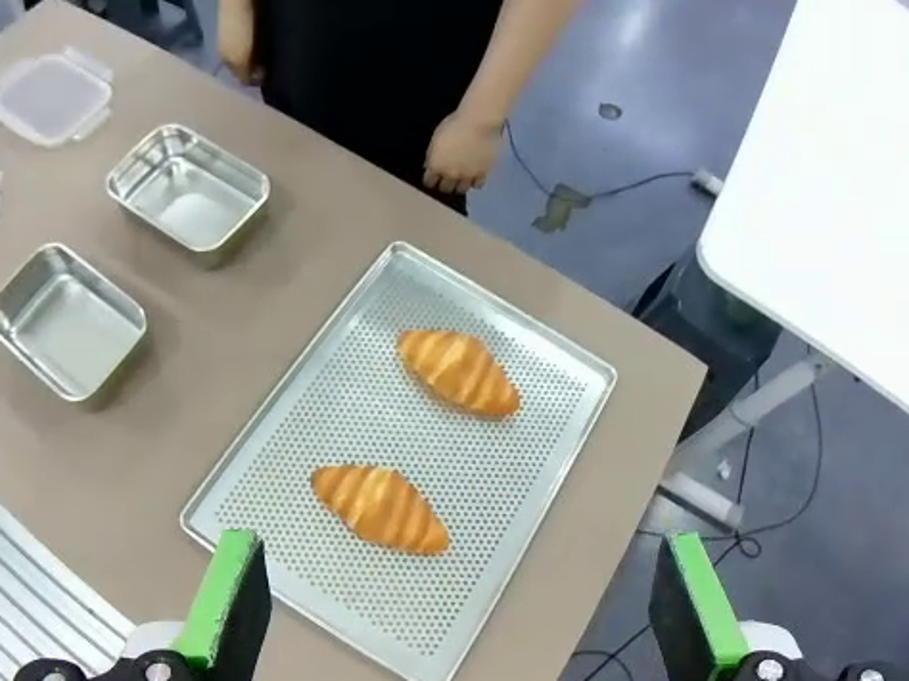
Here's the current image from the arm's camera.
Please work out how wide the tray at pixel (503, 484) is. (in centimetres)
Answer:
roughly 31 cm
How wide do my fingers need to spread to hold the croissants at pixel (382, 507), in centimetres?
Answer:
Best guess: 7 cm.
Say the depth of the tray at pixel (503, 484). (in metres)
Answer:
Maybe 0.72 m.
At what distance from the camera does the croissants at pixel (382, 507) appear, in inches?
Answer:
25 in, roughly.
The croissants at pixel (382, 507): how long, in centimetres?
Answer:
I'd guess 13 cm.
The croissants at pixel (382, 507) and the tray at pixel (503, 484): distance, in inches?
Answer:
That's roughly 6 in.
